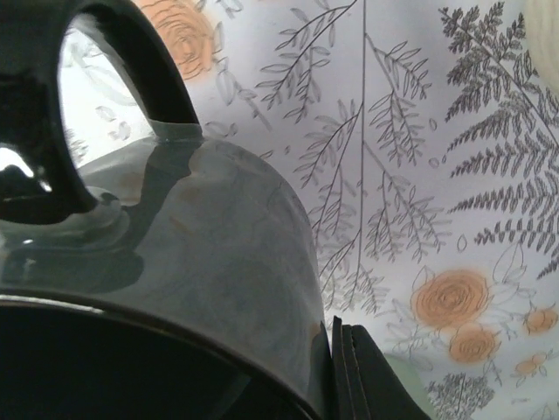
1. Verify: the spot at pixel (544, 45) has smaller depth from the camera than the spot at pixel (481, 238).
Yes
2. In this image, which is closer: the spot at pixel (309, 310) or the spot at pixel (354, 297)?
spot at pixel (309, 310)
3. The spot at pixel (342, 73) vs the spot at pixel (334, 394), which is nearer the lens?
spot at pixel (334, 394)
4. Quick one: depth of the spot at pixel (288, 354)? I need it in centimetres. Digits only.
6.6
